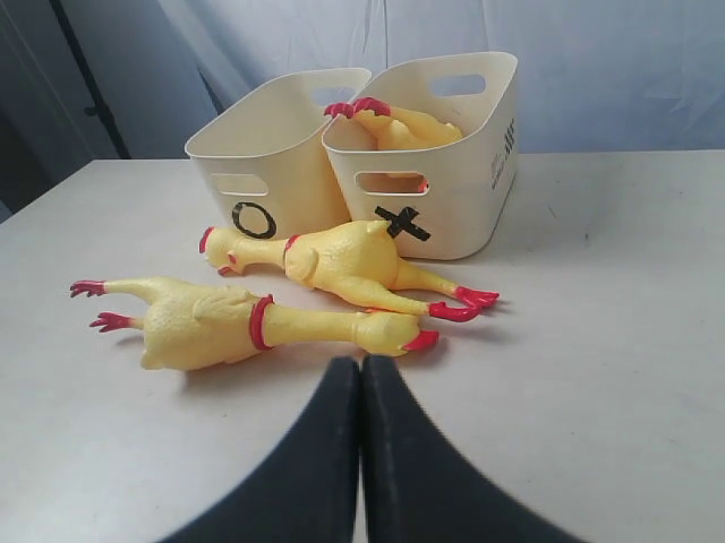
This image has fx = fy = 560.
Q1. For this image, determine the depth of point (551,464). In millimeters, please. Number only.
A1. 397

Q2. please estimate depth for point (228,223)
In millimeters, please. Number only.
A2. 695

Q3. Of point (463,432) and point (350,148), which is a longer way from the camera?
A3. point (350,148)

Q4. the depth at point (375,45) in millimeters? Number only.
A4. 907

